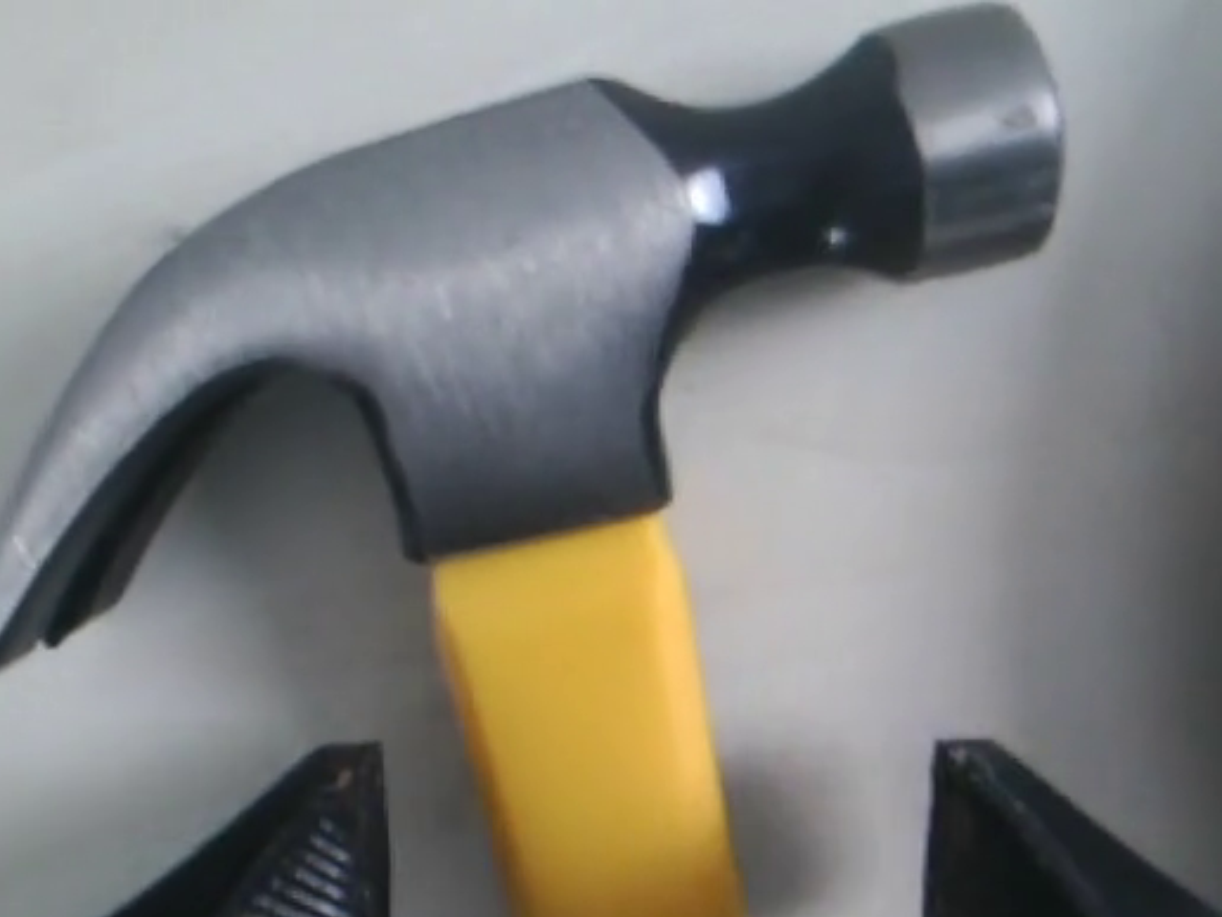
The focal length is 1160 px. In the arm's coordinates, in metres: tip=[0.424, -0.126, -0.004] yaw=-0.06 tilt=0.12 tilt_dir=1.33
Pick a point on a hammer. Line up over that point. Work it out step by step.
Hammer: pixel (517, 332)
Where the gripper would land: (665, 827)
Gap right in the picture ≈ -0.013 m
Gap up in the picture ≈ 0.050 m
Picture right, in the arm's axes = (cos(yaw), sin(yaw)) = (cos(-0.06), sin(-0.06)) = (0.998, -0.060)
Picture up, in the arm's axes = (-sin(yaw), cos(yaw)) = (0.060, 0.998)
Move = gap right × picture right + gap up × picture up = -0.013 × (0.998, -0.060) + 0.050 × (0.060, 0.998) = (-0.010, 0.051) m
New position = tip + move = (0.424, -0.126) + (-0.010, 0.051) = (0.414, -0.075) m
Distance to move = √((-0.010)² + 0.051²) = 0.052 m
Lined up already (within 0.02 m)? 0.052 ≥ 0.02, so no
